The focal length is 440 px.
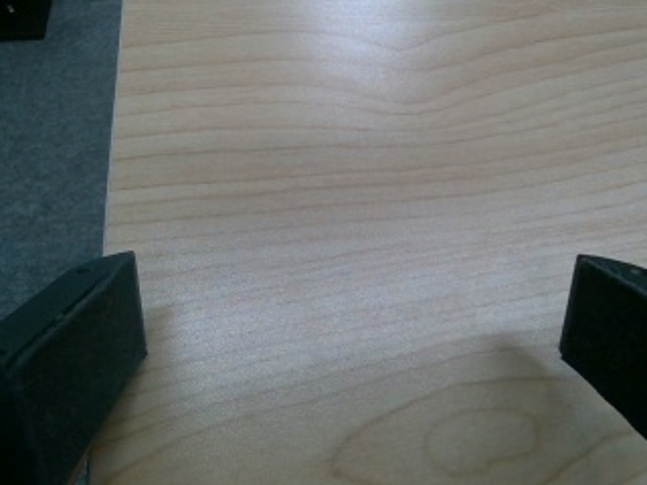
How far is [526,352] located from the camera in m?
0.10

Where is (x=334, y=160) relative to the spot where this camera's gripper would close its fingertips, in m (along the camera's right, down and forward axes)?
(-0.003, -0.031, 0.011)

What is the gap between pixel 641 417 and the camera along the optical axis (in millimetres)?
70

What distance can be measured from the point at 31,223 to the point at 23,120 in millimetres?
284

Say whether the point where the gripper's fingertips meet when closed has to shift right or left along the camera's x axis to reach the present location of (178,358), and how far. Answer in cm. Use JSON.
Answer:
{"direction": "left", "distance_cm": 3.8}

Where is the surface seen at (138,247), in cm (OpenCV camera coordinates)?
(-4.6, 0.1, 10.7)

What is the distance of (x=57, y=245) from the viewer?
815 mm

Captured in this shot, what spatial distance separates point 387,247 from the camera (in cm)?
11.2

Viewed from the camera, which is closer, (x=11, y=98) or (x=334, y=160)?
(x=334, y=160)

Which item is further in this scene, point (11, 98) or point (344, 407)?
point (11, 98)

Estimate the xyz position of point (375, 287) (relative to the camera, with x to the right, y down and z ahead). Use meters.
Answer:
(0.012, 0.011, 0.106)

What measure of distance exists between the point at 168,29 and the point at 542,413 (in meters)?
0.16

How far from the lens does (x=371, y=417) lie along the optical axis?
92mm

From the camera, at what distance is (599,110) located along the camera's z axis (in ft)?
0.47

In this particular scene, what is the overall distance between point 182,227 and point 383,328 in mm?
56

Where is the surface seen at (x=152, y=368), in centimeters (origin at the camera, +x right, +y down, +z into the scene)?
(-3.7, 2.7, 9.4)

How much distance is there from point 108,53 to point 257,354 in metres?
1.21

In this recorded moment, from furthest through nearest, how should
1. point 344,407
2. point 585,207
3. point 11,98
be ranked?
point 11,98 → point 585,207 → point 344,407

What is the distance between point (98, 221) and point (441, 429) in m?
0.89

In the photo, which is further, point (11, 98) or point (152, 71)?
point (11, 98)

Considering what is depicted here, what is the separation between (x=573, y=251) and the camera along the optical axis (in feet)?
0.38

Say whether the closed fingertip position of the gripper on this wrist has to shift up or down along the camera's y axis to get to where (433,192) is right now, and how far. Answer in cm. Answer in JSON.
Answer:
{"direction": "up", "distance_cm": 2.1}

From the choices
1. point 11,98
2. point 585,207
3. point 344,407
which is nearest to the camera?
point 344,407

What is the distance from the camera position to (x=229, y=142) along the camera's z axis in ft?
0.41

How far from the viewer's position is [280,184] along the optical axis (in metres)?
0.12

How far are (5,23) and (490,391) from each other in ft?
4.64

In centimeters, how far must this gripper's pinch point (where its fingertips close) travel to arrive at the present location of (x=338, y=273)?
0.7
